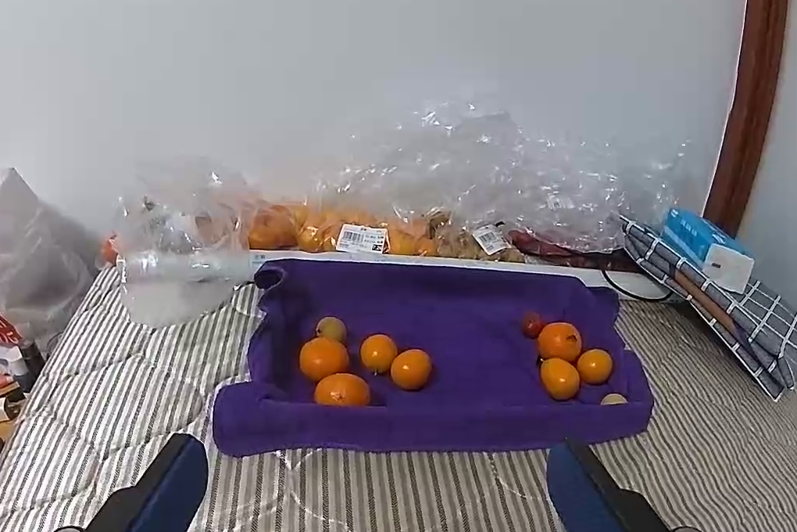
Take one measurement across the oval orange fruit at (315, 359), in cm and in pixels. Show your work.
Real size ≈ 4.1 cm
Edge pixels: (299, 366), (345, 348)
Size in the image = sqrt((345 - 299)^2 + (366 - 348)^2) = 49 px
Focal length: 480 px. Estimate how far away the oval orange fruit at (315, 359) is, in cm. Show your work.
Depth = focal length * real size / size in the image = 480 * 4.1 / 49 = 40.2 cm
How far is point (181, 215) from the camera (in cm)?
45.4
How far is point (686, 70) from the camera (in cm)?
57.9
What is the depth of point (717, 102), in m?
0.611
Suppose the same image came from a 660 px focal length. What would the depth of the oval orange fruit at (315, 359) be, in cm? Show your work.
Depth = focal length * real size / size in the image = 660 * 4.1 / 49 = 55.2 cm
